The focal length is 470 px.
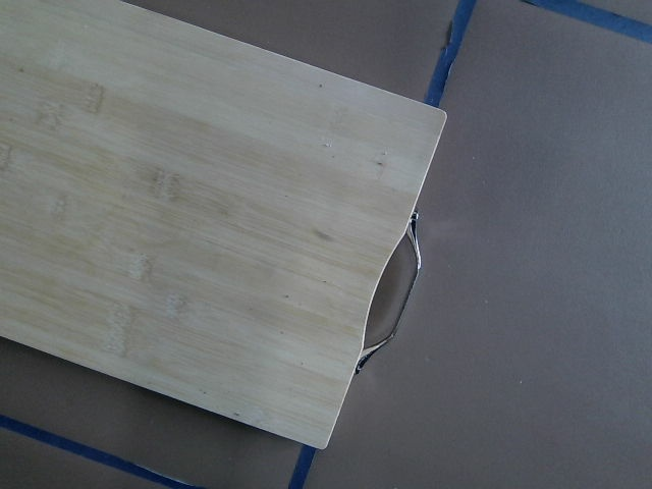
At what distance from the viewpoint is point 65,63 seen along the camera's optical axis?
1.004ft

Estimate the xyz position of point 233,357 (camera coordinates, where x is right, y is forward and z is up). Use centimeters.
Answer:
(-6.3, 31.9, -7.7)

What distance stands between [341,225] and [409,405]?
0.137 m

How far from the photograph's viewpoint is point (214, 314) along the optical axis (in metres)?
0.316

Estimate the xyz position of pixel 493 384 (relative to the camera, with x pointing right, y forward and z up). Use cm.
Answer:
(11.5, 32.6, -9.8)

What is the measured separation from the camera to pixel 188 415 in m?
0.338

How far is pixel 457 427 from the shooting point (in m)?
0.331

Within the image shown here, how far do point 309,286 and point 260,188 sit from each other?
7.2cm

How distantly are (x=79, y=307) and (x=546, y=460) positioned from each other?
1.118 ft

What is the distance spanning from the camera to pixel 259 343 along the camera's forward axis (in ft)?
1.040

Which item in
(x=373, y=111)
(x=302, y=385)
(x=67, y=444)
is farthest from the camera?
(x=67, y=444)

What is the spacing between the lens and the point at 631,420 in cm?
32.5

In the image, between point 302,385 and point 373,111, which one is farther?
point 302,385

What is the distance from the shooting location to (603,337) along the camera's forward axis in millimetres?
319

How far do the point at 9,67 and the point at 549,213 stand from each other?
1.209 ft

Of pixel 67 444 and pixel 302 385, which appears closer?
pixel 302 385

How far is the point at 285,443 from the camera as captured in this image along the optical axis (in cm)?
33.7

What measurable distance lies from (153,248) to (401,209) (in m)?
0.166

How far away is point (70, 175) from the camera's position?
1.022 feet

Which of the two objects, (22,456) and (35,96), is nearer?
(35,96)

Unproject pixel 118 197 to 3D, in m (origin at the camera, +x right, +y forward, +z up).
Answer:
(-0.138, 0.311, 0.030)

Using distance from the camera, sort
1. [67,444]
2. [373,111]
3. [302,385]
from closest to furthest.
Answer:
[373,111]
[302,385]
[67,444]

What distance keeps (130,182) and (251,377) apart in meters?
0.152
